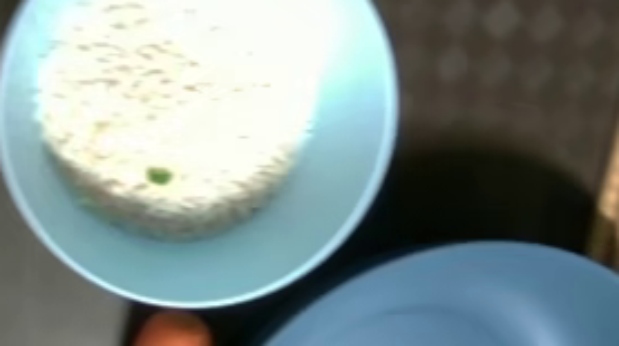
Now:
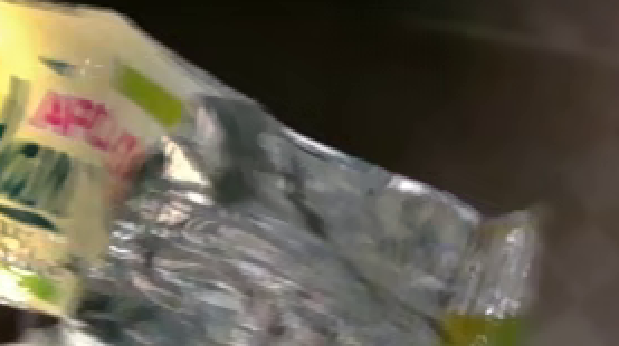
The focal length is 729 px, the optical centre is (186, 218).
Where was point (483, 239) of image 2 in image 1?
out of view
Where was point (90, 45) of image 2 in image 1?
out of view
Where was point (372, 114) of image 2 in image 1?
out of view
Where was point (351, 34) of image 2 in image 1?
out of view
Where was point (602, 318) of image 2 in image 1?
out of view
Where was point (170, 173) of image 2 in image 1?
out of view
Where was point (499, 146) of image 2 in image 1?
out of view
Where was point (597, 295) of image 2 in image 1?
out of view
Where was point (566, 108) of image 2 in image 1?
out of view
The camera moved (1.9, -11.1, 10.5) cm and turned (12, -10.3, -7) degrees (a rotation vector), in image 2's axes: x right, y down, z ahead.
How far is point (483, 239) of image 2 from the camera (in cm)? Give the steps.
Same point in image 1: out of view, so can't triangulate
Depth ≈ 13.6 cm
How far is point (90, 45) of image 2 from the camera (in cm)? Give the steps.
Same point in image 1: out of view, so can't triangulate
Depth ≈ 12.0 cm
